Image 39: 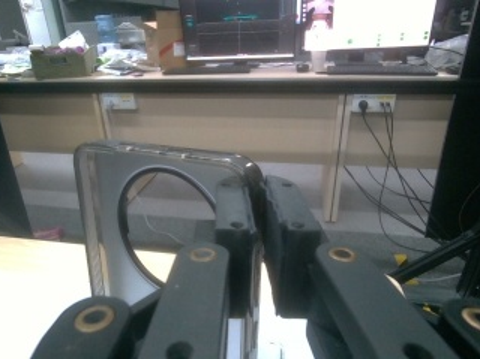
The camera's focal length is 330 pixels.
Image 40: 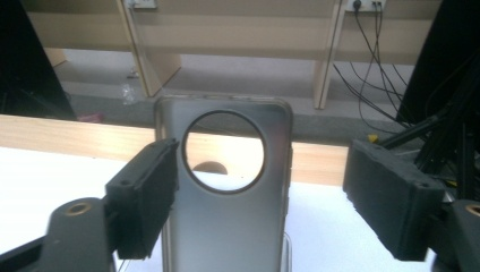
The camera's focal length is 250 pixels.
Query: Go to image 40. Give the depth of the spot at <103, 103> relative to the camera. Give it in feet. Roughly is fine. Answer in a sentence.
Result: Measured from the camera, the spot at <103, 103> is 6 ft away.
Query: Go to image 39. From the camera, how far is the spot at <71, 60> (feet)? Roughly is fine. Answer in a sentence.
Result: Seen from the camera, the spot at <71, 60> lies at a depth of 5 ft.
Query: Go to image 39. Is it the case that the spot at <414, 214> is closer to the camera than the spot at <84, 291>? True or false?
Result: False
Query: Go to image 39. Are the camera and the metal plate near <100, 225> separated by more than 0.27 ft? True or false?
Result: True
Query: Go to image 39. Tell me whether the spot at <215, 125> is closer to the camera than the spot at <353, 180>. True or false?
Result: True
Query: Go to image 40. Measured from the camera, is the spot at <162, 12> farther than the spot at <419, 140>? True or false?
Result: True
